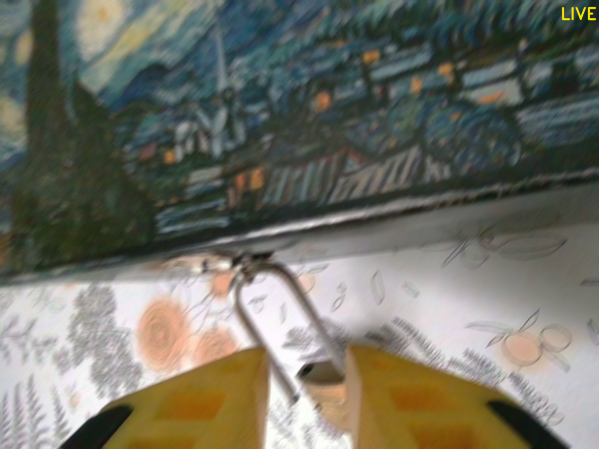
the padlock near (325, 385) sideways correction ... right: 0.8 cm
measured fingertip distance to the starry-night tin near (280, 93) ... 6.7 cm
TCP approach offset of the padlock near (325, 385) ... 3.0 cm
